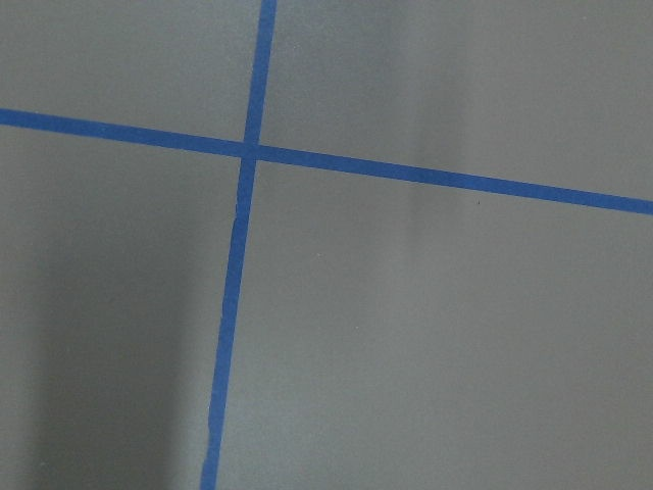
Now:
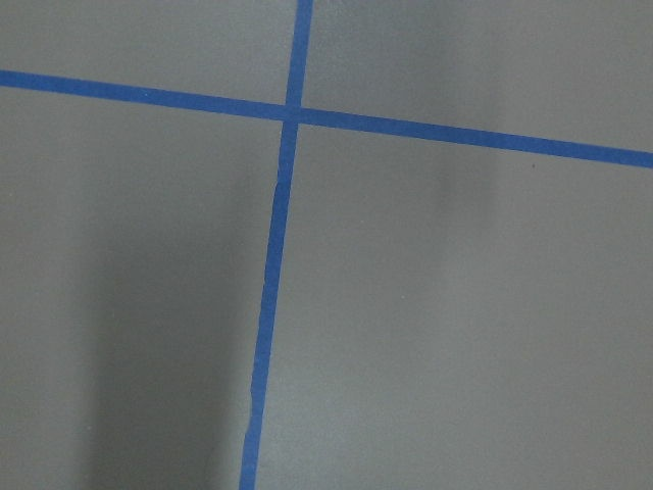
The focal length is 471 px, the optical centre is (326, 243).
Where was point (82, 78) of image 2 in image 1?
[37, 112]
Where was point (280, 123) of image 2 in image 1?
[238, 159]
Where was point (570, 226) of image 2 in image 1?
[519, 262]
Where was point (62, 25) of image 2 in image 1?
[18, 58]
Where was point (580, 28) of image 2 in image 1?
[528, 73]
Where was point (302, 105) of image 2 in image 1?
[260, 142]
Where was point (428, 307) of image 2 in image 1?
[383, 341]
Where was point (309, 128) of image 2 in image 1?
[267, 164]
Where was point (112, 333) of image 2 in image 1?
[65, 370]
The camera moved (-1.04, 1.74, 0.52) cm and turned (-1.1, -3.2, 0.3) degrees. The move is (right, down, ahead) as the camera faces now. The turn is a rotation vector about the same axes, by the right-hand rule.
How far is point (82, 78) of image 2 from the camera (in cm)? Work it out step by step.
Match in image 1: (37, 112)
Lens distortion: small
Corrected for the turn = (37, 112) rotated by (1.1, 3.2, -0.3) degrees = (70, 108)
Shift in y = 108 - 78 = 30 px
Pixels from centre = 108 - 243 = -135 px
Depth = (focal length * move down - pixels from centre * move ahead) / shift = (471 * 1.74 - (-135) * 0.52) / 30 = (819.54 - (-70.2)) / 30 = 889.74 / 30 = 29.7 cm
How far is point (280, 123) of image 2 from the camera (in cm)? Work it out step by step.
Match in image 1: (238, 159)
Lens distortion: small
Corrected for the turn = (238, 159) rotated by (1.1, 3.2, -0.3) degrees = (264, 151)
Shift in y = 151 - 123 = 28 px
Pixels from centre = 151 - 243 = -92 px
Depth = (focal length * move down - pixels from centre * move ahead) / shift = (471 * 1.74 - (-92) * 0.52) / 28 = (819.54 - (-47.84)) / 28 = 867.38 / 28 = 31.0 cm
